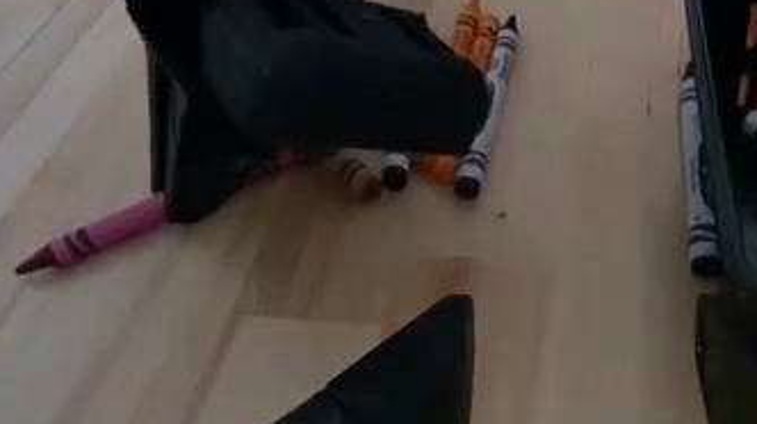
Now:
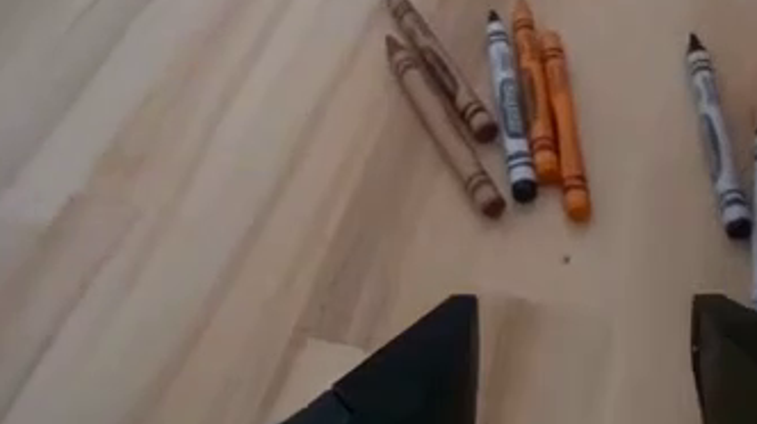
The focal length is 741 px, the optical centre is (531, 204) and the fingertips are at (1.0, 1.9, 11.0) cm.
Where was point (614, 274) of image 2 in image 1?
[552, 224]
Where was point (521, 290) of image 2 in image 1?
[457, 249]
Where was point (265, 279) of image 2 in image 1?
[203, 269]
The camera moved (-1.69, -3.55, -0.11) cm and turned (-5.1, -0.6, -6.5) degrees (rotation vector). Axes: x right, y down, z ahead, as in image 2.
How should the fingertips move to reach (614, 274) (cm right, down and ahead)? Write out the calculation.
Same point in image 1: (552, 224)
Lens distortion: small
Without the rotation = (552, 224) rotated by (5.1, 0.6, 6.5) degrees = (561, 161)
Shift in y = 161 - 274 = -113 px
Pixels from centre = 161 - 204 = -43 px
Depth = (focal length * move down - pixels from centre * move ahead) / shift = (741 * (-3.55) - (-43) * (-0.11)) / (-113) = (-2630.55 - 4.73) / (-113) = -2635.28 / (-113) = 23.3 cm
Right of the camera = (x - centre x) * depth / focal length = (614 - 531) * 23.3 / 741 = 2.6 cm
Down from the camera = (y - centre y) * depth / focal length = (274 - 204) * 23.3 / 741 = 2.2 cm
From the fingertips = (right, down, depth) - fingertips = (2.6, 2.2, 23.3) - (1.0, 1.9, 11.0) = (1.6, 0.3, 12.3) cm
Between the fingers? no
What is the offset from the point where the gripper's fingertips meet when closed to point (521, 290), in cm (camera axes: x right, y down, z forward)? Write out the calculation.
Same point in image 1: (457, 249)
Lens distortion: small
Without the rotation = (457, 249) rotated by (5.1, 0.6, 6.5) degrees = (464, 175)
Shift in y = 175 - 290 = -115 px
Pixels from centre = 175 - 204 = -29 px
Depth = (focal length * move down - pixels from centre * move ahead) / shift = (741 * (-3.55) - (-29) * (-0.11)) / (-115) = (-2630.55 - 3.19) / (-115) = -2633.74 / (-115) = 22.9 cm
Right of the camera = (x - centre x) * depth / focal length = (521 - 531) * 22.9 / 741 = -0.3 cm
Down from the camera = (y - centre y) * depth / focal length = (290 - 204) * 22.9 / 741 = 2.7 cm
From the fingertips = (right, down, depth) - fingertips = (-0.3, 2.7, 22.9) - (1.0, 1.9, 11.0) = (-1.3, 0.8, 11.9) cm
Between the fingers? no
